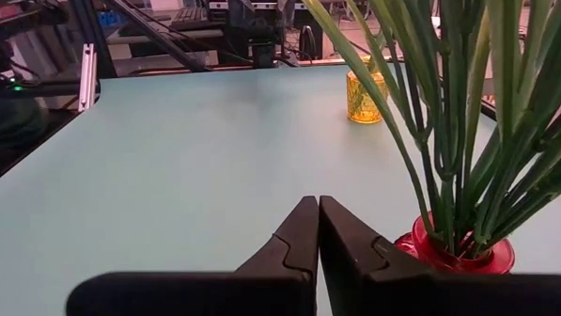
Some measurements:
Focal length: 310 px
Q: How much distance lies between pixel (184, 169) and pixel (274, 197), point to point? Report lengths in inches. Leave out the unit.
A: 5.6
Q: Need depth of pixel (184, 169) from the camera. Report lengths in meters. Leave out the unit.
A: 0.423
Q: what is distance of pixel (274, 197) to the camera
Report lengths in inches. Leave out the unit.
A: 14.4
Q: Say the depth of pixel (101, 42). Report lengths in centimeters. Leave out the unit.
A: 65.9
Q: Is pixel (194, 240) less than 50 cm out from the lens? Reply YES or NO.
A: YES.
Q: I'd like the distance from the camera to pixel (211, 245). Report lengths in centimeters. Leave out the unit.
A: 30.3
